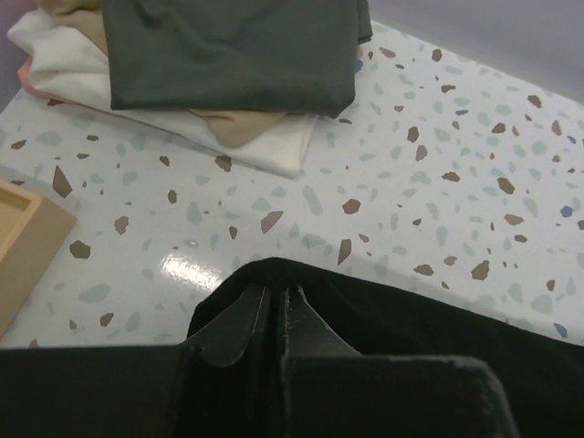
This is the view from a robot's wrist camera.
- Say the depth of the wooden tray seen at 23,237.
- I'd say 25.6 cm.
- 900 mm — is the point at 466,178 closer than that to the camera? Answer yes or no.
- yes
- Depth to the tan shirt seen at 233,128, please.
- Roughly 30.8 cm.
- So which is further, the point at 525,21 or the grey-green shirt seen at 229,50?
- Probably the point at 525,21.
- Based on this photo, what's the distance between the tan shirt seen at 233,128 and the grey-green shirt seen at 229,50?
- Somewhere around 6.1 cm.
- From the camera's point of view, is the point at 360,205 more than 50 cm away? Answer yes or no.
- no
